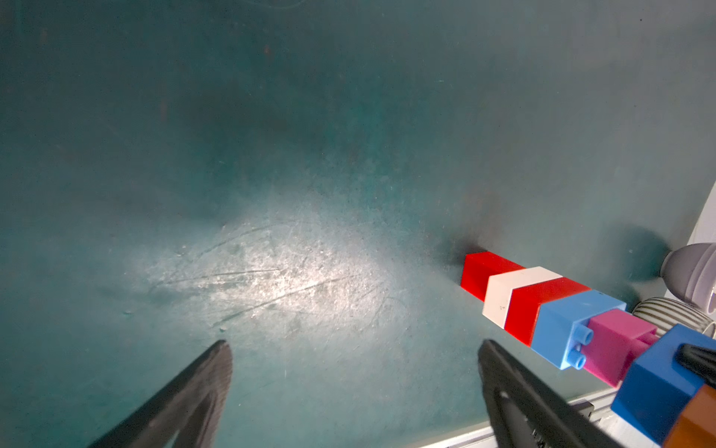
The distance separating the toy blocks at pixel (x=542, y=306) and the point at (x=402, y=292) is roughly 95 millimeters.
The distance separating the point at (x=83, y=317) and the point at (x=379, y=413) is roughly 229 millimeters.
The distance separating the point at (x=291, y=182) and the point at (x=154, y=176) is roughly 67 millimeters.
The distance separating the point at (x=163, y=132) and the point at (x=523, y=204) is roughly 288 millimeters.
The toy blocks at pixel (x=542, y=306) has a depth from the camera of 164 millimeters.
